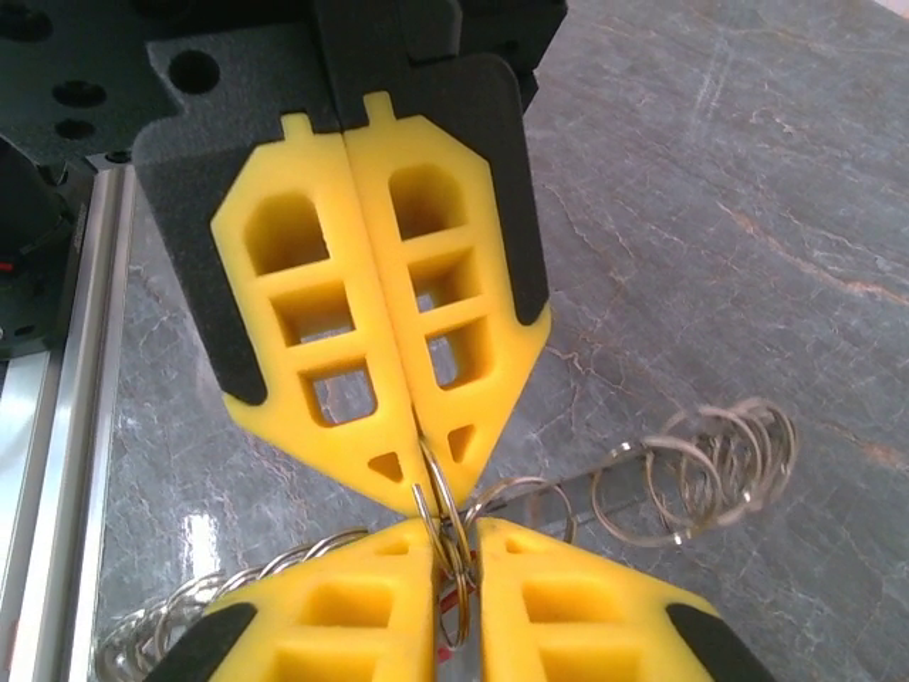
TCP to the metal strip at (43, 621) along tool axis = 3.4 in
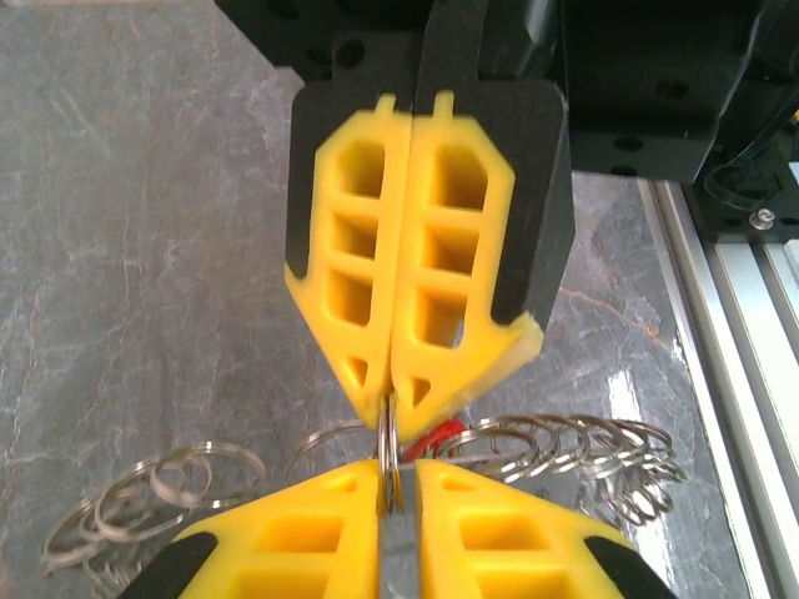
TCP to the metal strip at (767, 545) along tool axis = 3.6 in
